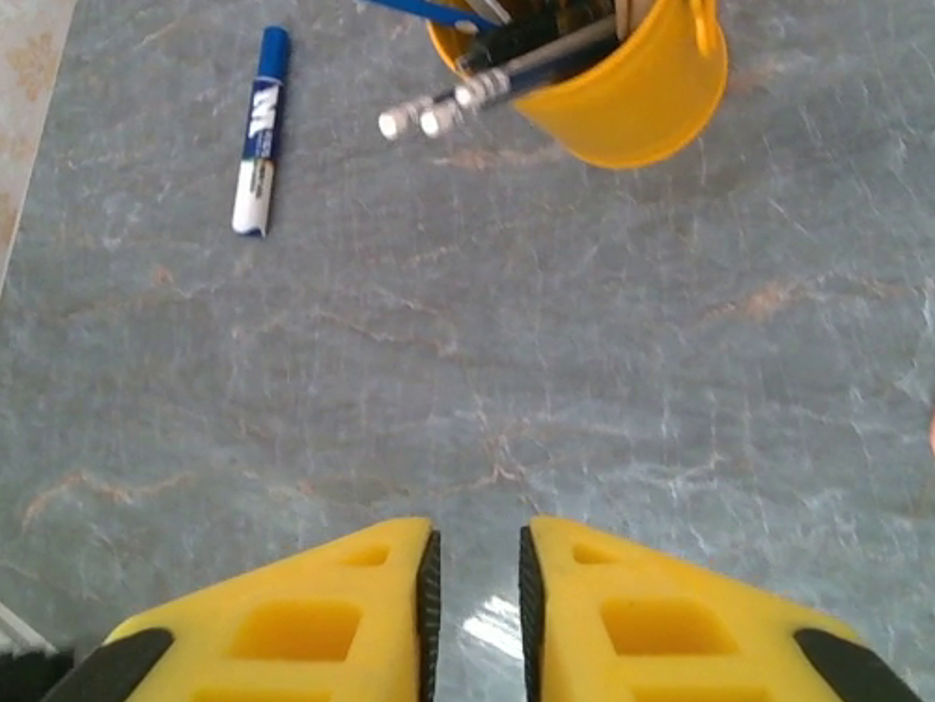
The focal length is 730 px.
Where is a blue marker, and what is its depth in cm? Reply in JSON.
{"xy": [256, 172], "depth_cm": 43.6}
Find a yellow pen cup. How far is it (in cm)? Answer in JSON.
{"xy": [626, 112], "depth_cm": 28.3}
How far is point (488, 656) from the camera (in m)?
0.359
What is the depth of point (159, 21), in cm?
51.5
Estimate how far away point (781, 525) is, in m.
0.306
